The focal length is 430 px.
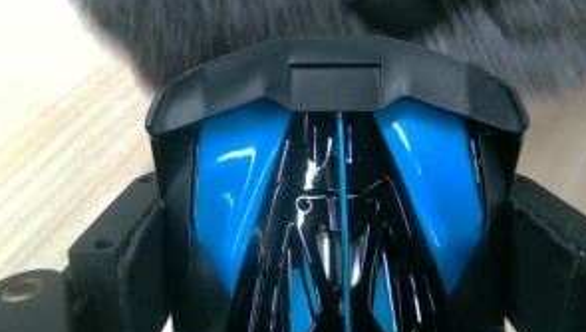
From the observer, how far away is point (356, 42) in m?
0.073

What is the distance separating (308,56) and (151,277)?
0.046 metres

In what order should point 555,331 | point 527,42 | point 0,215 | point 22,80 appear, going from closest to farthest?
1. point 555,331
2. point 527,42
3. point 0,215
4. point 22,80

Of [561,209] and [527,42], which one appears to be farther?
[527,42]

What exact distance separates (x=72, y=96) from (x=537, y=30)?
0.541 feet

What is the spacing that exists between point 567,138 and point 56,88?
218 mm

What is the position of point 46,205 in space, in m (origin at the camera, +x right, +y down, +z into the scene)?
(-0.091, 0.015, 0.156)

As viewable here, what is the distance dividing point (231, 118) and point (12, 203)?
0.124 meters

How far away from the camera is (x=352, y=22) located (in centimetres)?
10.4

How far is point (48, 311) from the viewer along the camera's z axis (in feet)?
0.188

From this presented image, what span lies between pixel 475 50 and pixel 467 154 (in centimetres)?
4.1

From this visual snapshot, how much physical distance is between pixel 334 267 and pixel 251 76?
36 millimetres

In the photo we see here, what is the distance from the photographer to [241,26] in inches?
3.94

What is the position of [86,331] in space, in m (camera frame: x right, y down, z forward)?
(-0.030, 0.024, 0.063)

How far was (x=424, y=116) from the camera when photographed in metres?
0.075

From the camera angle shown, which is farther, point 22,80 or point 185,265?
point 22,80

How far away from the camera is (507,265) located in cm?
7.8

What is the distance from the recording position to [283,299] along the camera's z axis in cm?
7.2

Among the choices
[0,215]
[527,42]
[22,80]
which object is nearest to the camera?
[527,42]

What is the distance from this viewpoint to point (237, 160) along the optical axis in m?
0.075

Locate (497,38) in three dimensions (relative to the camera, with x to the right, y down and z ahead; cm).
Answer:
(4.9, -3.0, 10.3)

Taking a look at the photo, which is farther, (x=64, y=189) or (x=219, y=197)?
(x=64, y=189)

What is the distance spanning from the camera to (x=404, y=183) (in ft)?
0.244
